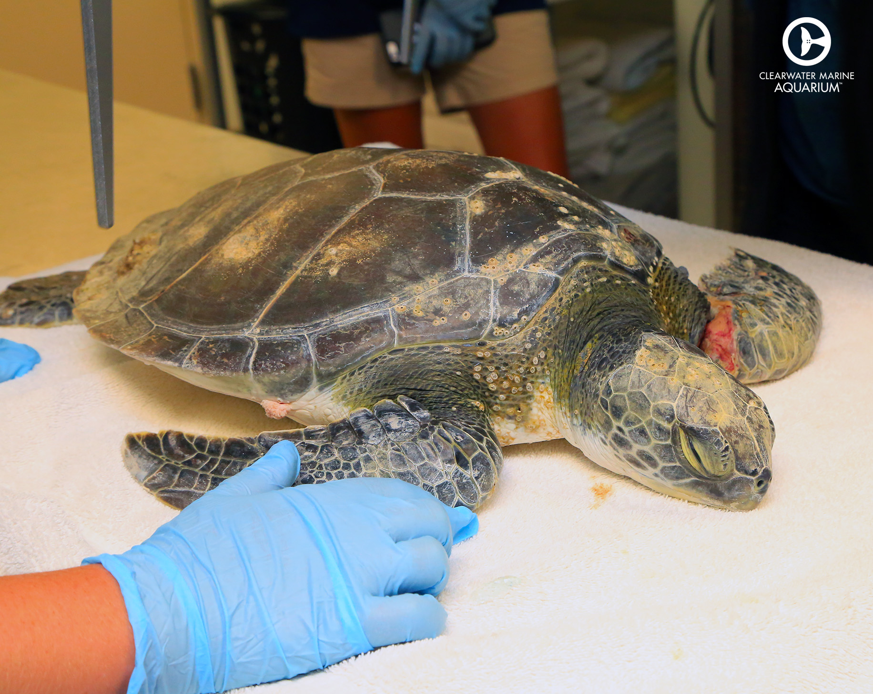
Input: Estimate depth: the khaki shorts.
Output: Around 1.71 m.
